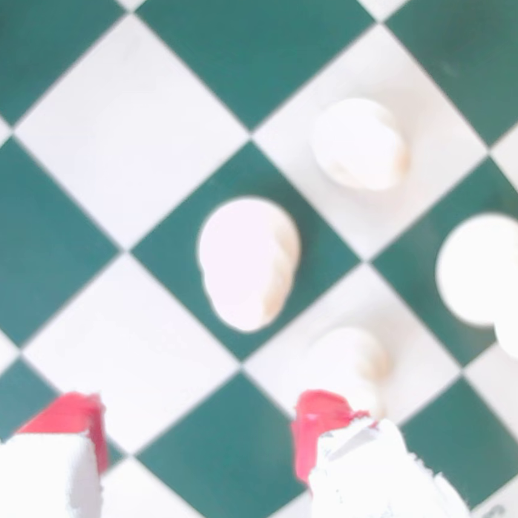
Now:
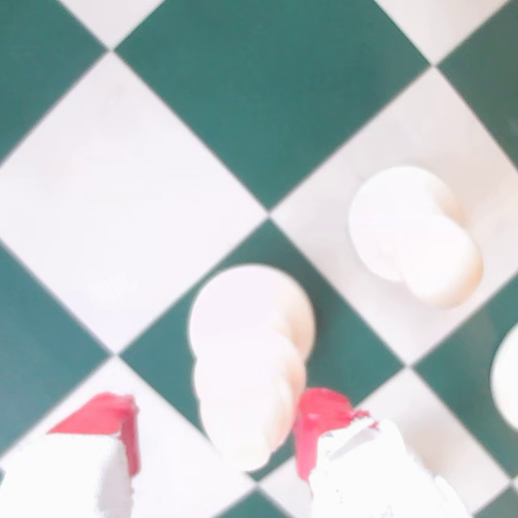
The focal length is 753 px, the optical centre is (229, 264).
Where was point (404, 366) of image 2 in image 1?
[362, 261]
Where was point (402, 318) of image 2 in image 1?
[358, 219]
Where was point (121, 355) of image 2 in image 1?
[131, 251]
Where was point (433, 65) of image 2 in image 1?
[379, 22]
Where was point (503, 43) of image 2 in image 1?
[435, 4]
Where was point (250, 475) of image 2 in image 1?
[234, 354]
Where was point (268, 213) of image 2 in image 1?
[249, 135]
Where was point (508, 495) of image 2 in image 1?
[459, 385]
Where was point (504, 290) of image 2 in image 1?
[443, 200]
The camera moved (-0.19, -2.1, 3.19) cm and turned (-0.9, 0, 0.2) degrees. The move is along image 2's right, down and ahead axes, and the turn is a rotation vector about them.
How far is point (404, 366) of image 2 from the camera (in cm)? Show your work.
Same point in image 1: (362, 261)
Lens distortion: too large to triangulate
Estimated depth ≈ 12.9 cm
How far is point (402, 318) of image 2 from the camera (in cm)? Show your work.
Same point in image 1: (358, 219)
Lens distortion: small
Corrected for the turn = (358, 219) rotated by (0.9, 0, -0.2) degrees = (358, 207)
Disparity in y = 207 - 318 = -111 px
Pixels from centre = 207 - 264 = -57 px
Depth = (focal length × move down - pixels from centre × move ahead) / disparity = (753 × (-2.1) - (-57) × 3.19) / (-111) = (-1581.3 - (-181.83)) / (-111) = -1399.47 / (-111) = 12.6 cm
